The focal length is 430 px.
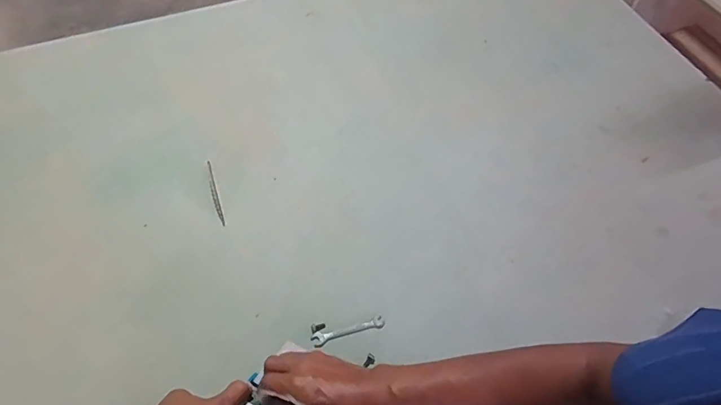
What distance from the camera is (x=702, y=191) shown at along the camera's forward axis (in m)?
0.833

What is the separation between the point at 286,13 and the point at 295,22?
36 millimetres

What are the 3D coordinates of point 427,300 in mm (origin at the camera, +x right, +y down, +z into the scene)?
(111, 163, 723)

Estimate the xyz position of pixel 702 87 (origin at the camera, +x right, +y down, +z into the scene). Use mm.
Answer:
(793, -268, 1009)

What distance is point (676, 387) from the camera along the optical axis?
32.7cm

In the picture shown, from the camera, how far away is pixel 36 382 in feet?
2.010

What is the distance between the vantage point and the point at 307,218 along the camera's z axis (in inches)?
31.17

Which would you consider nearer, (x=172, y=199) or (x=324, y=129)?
(x=172, y=199)

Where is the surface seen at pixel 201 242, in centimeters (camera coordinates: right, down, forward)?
(-27.0, 6.8, 74.0)

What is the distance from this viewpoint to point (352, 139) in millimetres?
898

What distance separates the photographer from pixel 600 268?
0.753m

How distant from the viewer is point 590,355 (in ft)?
1.387

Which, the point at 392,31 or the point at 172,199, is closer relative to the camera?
the point at 172,199

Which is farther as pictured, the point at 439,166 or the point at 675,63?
the point at 675,63

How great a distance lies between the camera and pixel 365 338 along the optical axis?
68.0 cm

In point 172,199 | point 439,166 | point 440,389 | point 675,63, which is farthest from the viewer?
point 675,63

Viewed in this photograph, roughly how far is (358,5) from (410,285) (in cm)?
72.2

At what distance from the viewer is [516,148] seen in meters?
0.889

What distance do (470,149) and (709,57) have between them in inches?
71.75

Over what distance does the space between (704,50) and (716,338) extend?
7.441 feet

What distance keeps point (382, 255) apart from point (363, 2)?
671mm

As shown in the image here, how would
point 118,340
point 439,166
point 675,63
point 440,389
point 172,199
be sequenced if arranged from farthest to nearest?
point 675,63, point 439,166, point 172,199, point 118,340, point 440,389

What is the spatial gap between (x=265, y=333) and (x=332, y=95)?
20.90 inches
